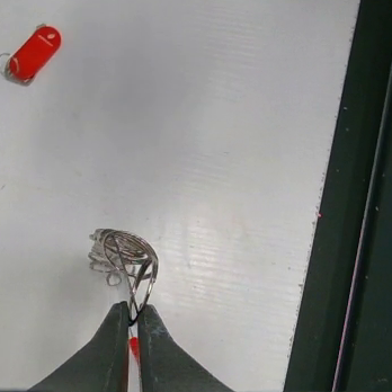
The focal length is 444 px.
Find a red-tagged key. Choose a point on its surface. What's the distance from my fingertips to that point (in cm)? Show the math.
Where the fingertips would meet: at (133, 313), depth ~ 14.9 cm
Red-tagged key: at (29, 53), depth ~ 33.0 cm
Ahead = object depth - fingertip depth = 33.0 - 14.9 = 18.1 cm
Right of the fingertips ~ -8.0 cm
Down from the fingertips ~ -17.4 cm
Total distance = sqrt(ahead**2 + right**2 + down**2) = sqrt(18.1**2 + (-8.0)**2 + (-17.4)**2) = 26.4 cm
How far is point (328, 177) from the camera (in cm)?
31.3
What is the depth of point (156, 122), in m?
0.32
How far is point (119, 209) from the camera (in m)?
0.32
